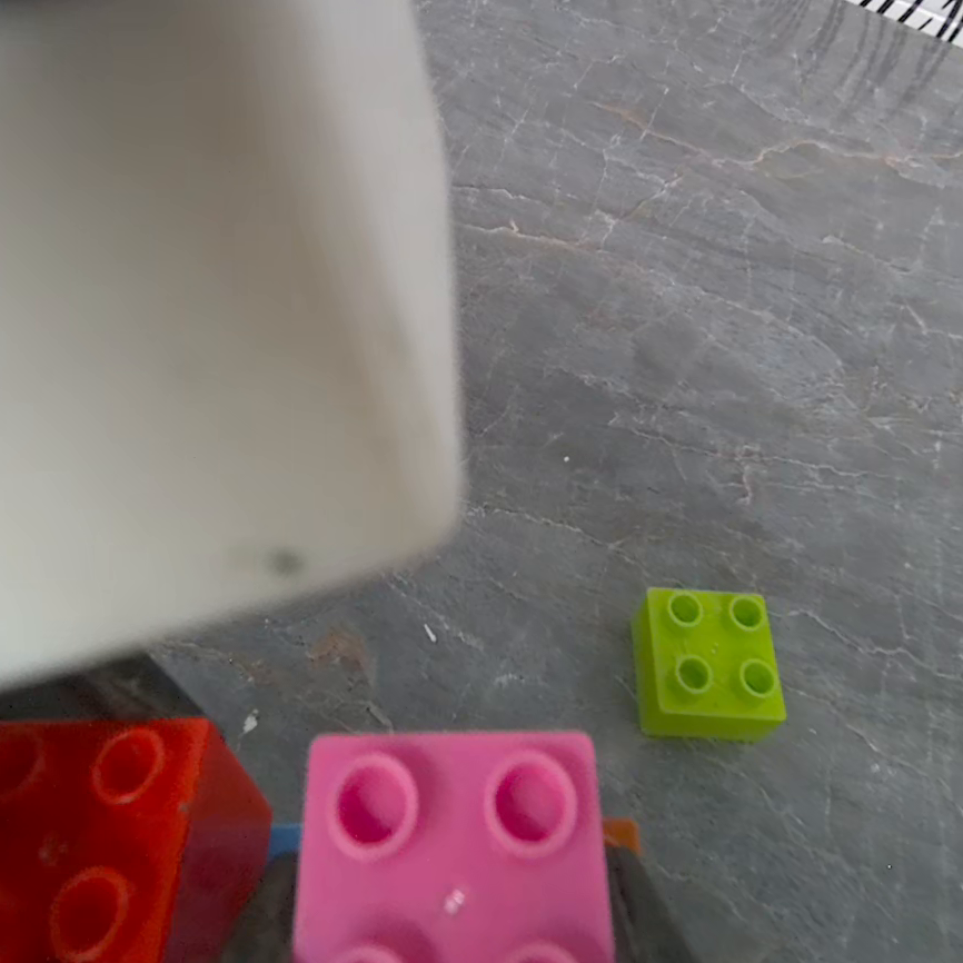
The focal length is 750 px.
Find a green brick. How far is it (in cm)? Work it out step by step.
Location: (703, 662)
Edge pixels: (636, 664), (776, 664)
Size in the image = 776 - 636 = 140 px
Real size: about 3.4 cm
Distance = focal length * real size / size in the image = 750 * 3.4 / 140 = 18.2 cm
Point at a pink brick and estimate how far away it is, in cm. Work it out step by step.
Location: (450, 925)
Edge pixels: (295, 926), (610, 925)
Size in the image = sqrt((610 - 295)^2 + (926 - 925)^2) = 315 px
Real size: about 3.1 cm
Distance = focal length * real size / size in the image = 750 * 3.1 / 315 = 7.4 cm
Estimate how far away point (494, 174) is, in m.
0.322
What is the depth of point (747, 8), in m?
0.404
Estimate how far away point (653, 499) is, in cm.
23.8
